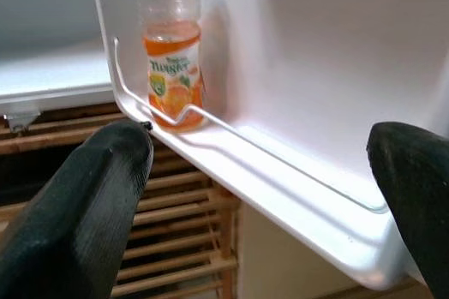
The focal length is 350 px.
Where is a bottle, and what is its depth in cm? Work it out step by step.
Location: (170, 2)
Opposite edges: (139, 21), (198, 18)
Apparent size = √((198 − 139)² + (21 − 18)²) = 59 px
Physical size ≈ 5.7 cm
Depth = focal length × physical size ÷ apparent size = 350 × 5.7 ÷ 59 = 33.8 cm
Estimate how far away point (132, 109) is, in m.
0.403
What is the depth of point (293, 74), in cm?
29.1
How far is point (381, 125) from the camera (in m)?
0.096
